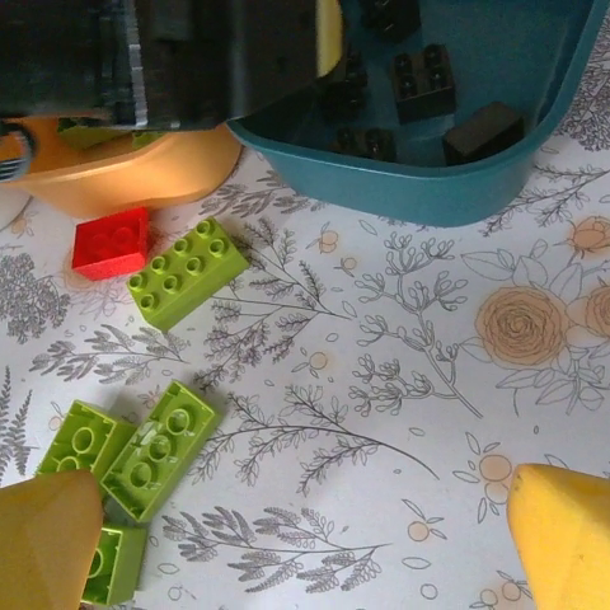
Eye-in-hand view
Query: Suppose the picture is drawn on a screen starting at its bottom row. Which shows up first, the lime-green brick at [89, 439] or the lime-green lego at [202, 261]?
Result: The lime-green brick
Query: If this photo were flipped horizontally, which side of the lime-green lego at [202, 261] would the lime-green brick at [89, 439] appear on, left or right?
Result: Right
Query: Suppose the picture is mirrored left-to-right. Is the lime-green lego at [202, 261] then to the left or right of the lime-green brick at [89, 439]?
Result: Left
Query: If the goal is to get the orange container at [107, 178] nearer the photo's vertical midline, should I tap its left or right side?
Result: Left
